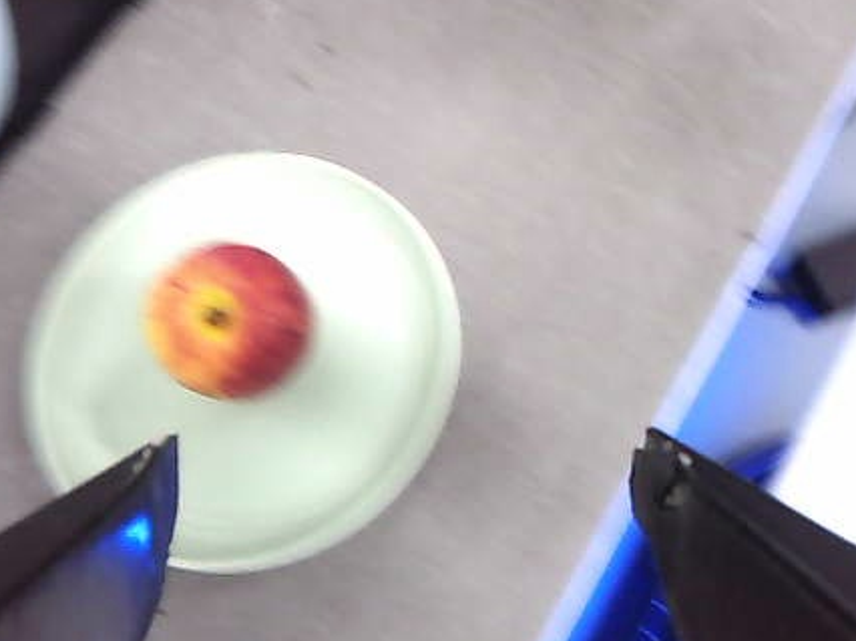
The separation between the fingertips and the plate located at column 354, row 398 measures 30.0 centimetres.
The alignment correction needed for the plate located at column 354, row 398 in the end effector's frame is 2.5 centimetres to the left and 13.2 centimetres down.
